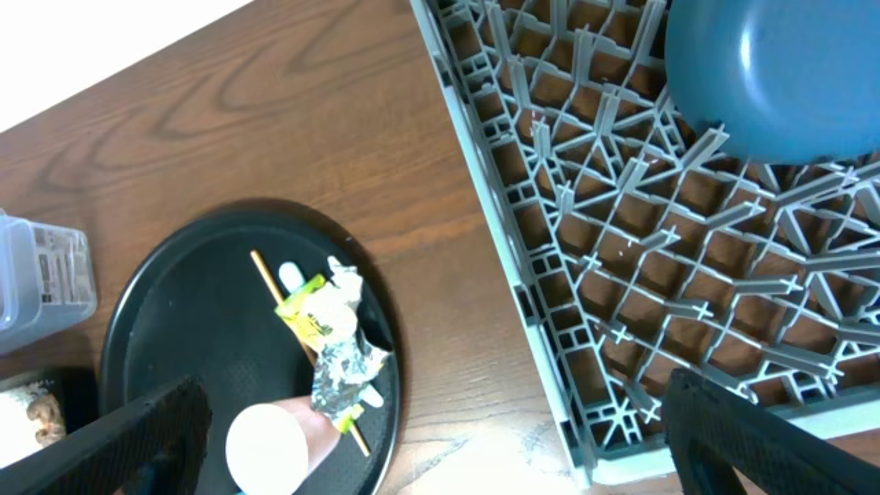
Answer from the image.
Fingertips to the dark blue plate located at (770, 69), what's the distance? Answer: 30.8 centimeters
How much approach distance remains between the fingertips and the rack located at (550, 222)? Answer: 29.4 centimeters
How far to the left or right of where the gripper is pointing is the rack located at (550, 222)? Answer: right: 9.9 centimeters
